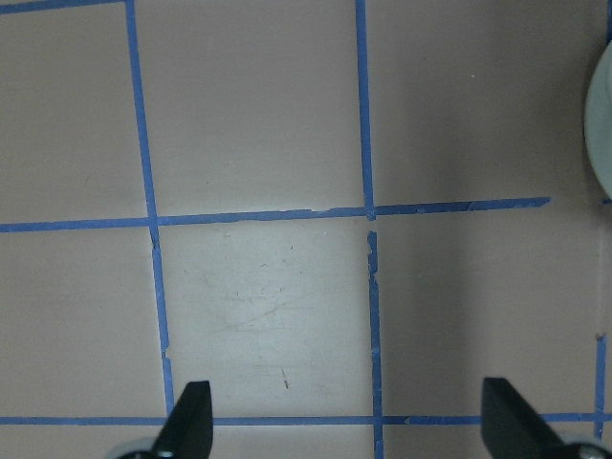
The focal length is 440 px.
<question>Can you tell how far pixel (176,106) is from the camera?</question>
<answer>~47.2 centimeters</answer>
<question>Compute the depth of pixel (543,223) in camera coordinates.</question>
<answer>~45.9 centimeters</answer>
<question>Quick check: how far is pixel (204,203) from pixel (113,319)?</question>
<answer>~17.5 centimeters</answer>
<question>Give the depth of pixel (204,203) relative to the camera.</question>
<answer>~48.3 centimeters</answer>
<question>How far into the scene is pixel (511,241), counting from the camera?</question>
<answer>~46.4 centimeters</answer>
<question>is pixel (134,385) further away than 24 centimeters from cam
Answer yes or no.</question>
<answer>yes</answer>
<question>the depth at pixel (29,134)?</question>
<answer>~48.7 centimeters</answer>
<question>How far does pixel (113,319) lie from the point of view of this shot?</question>
<answer>~51.0 centimeters</answer>
